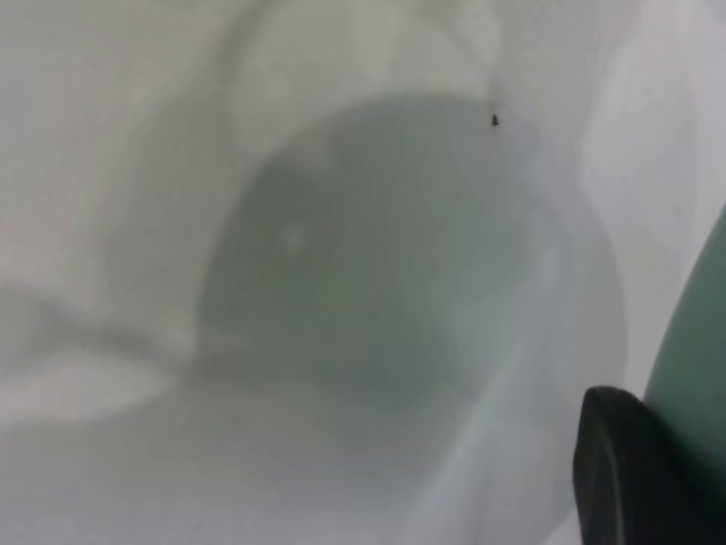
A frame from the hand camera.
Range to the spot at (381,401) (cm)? 24.6 centimeters
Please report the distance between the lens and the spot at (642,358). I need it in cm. 33.3 centimeters
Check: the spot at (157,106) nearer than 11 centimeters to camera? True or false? false
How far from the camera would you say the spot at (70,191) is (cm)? 19.2 centimeters
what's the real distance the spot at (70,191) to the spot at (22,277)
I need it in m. 0.027 meters
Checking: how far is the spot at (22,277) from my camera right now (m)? 0.184 meters
